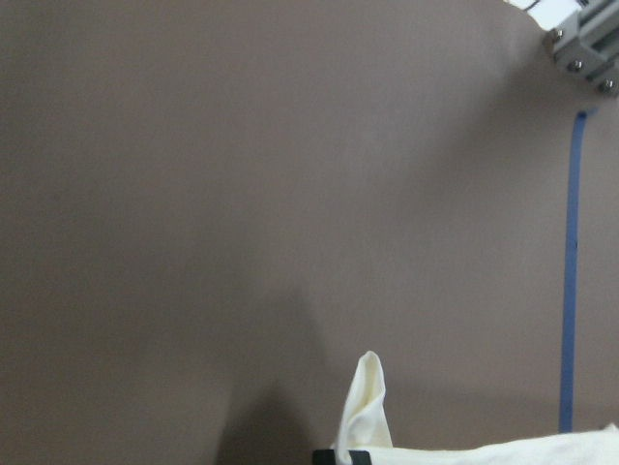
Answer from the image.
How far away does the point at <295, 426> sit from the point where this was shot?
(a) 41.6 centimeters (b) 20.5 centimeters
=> (b)
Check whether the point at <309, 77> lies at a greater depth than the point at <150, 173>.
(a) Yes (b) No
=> (a)
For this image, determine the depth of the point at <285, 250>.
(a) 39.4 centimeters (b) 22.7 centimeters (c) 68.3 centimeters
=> (b)
